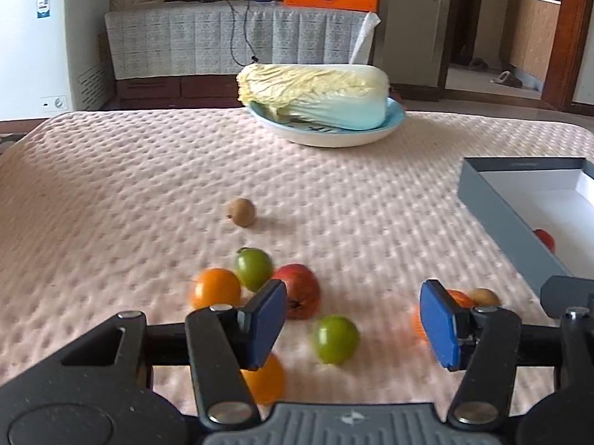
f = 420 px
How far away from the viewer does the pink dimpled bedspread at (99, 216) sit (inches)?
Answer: 12.8 in.
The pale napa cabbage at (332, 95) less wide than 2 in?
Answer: No.
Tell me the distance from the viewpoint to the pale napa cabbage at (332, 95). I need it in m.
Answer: 0.495 m.
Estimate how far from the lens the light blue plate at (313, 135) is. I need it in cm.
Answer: 45.5 cm.
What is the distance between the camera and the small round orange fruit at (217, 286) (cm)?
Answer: 24.1 cm.
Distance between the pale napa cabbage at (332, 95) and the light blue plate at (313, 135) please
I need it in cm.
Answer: 7.0 cm.
